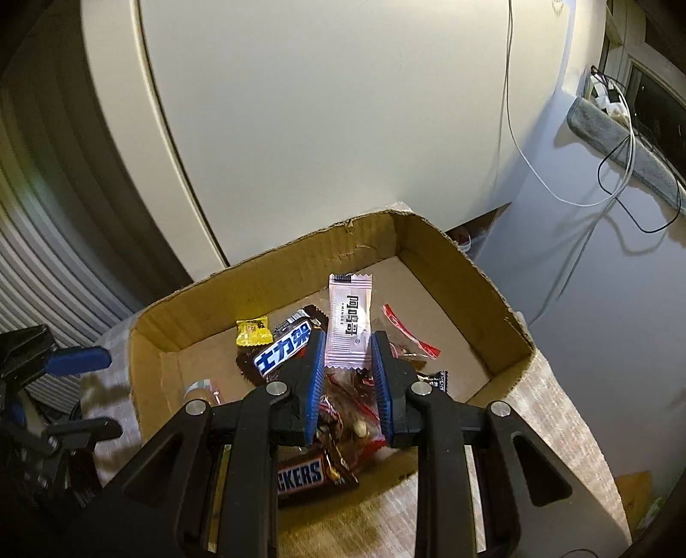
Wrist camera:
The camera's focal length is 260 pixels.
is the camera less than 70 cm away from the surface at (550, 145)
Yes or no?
yes
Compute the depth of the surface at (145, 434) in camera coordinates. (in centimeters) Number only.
10.8
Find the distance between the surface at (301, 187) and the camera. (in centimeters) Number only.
25.4
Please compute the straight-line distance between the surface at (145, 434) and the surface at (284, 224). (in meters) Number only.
0.236
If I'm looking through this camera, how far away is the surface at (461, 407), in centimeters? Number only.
7.2
